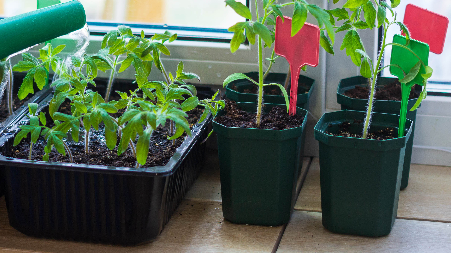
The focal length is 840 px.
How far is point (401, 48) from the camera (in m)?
0.70
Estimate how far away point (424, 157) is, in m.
0.84
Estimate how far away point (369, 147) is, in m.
0.65
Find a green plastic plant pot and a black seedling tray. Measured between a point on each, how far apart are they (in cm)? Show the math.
Green plastic plant pot: at (359, 174), depth ≈ 66.3 cm
Black seedling tray: at (96, 191), depth ≈ 66.0 cm
Gap in the image plane ≈ 20.8 cm
Depth gap = 66.3 − 66.0 = 0.3 cm
Straight-line distance = √(gap in the image plane² + depth gap²) = √(20.8² + 0.3²) = 20.8 cm
